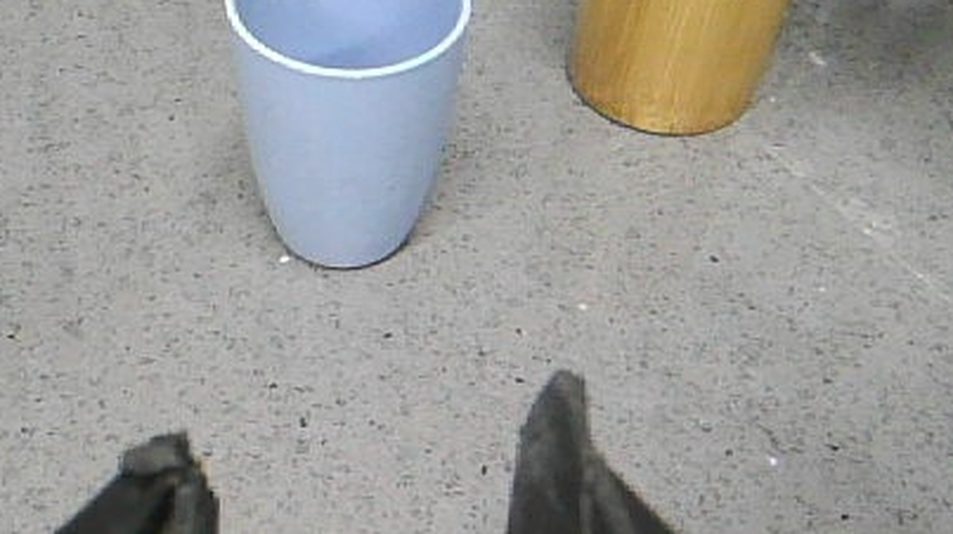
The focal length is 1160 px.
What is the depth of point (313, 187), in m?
0.392
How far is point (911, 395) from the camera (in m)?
0.407
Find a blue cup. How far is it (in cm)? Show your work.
Pixel: (346, 15)
Edge pixels: (242, 96), (452, 96)
Size in pixels = 452 − 242 = 210 px
Physical size ≈ 6.8 cm
Distance = focal length × physical size ÷ size in pixels = 1160 × 6.8 ÷ 210 = 37.6 cm
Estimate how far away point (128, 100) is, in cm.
49.4
